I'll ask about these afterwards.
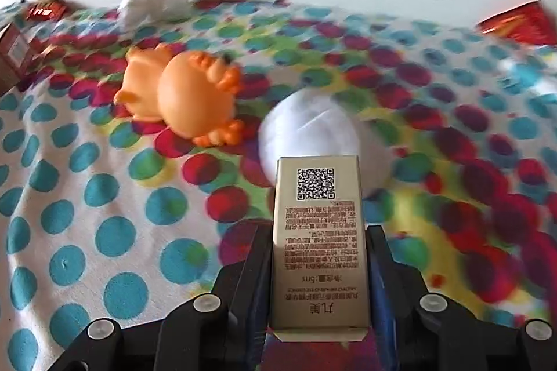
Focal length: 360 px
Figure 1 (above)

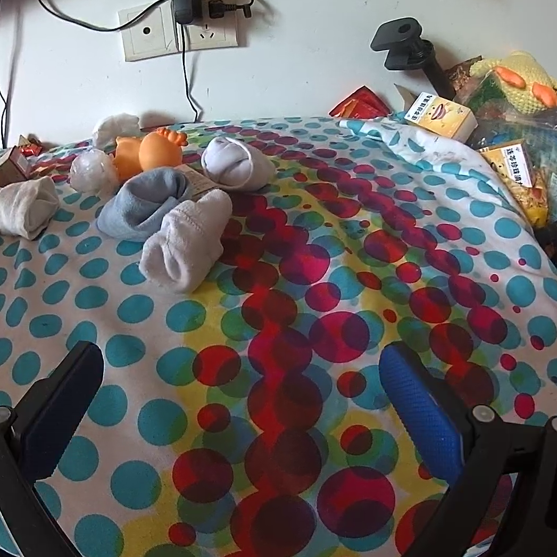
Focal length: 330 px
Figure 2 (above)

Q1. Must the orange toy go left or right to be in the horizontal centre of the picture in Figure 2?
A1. right

